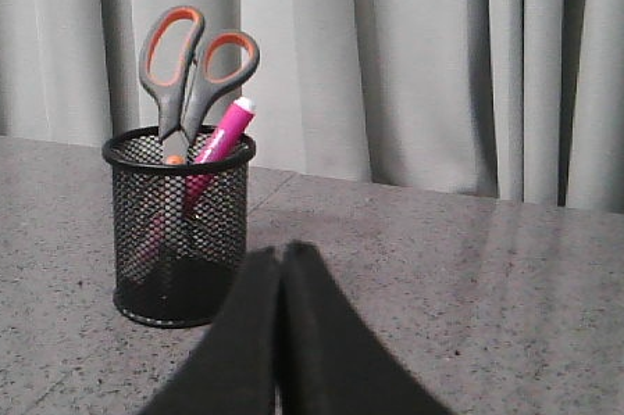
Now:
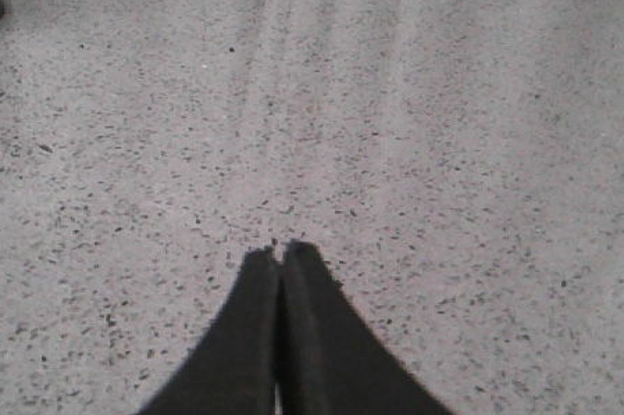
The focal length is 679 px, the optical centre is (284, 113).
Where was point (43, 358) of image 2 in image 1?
out of view
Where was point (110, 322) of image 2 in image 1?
out of view
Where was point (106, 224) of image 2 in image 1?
out of view
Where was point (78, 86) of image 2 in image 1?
hidden
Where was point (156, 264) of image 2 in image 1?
out of view
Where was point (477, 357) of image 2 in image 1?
out of view
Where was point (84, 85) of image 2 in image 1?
hidden
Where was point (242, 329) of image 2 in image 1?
on the gripper
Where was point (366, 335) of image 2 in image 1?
on the gripper
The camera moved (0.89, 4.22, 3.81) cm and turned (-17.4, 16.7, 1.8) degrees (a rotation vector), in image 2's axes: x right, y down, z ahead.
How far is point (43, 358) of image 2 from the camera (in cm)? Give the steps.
Match in image 1: out of view, so can't triangulate
Depth by eye ≈ 18.0 cm
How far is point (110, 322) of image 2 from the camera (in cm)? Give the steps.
Match in image 1: out of view, so can't triangulate
Depth by eye ≈ 19.2 cm
